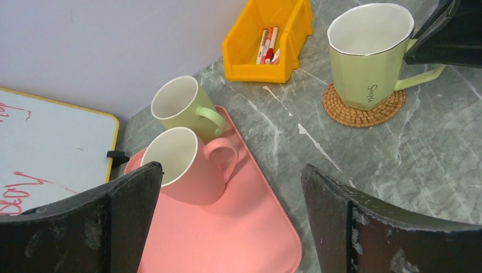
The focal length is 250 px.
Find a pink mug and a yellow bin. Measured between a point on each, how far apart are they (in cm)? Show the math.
Pink mug: at (195, 180), depth ≈ 28.9 cm
Yellow bin: at (270, 16), depth ≈ 50.1 cm
Gap in the image plane ≈ 32.0 cm
Depth gap = 50.1 - 28.9 = 21.2 cm
Straight-line distance = √(gap in the image plane² + depth gap²) = √(32.0² + 21.2²) = 38.4 cm
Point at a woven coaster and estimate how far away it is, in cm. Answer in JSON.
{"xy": [353, 118], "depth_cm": 33.8}
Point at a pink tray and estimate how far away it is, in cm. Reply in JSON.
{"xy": [233, 236], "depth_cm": 31.9}
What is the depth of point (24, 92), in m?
0.46
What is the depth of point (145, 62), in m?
0.51
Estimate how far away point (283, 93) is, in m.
0.42
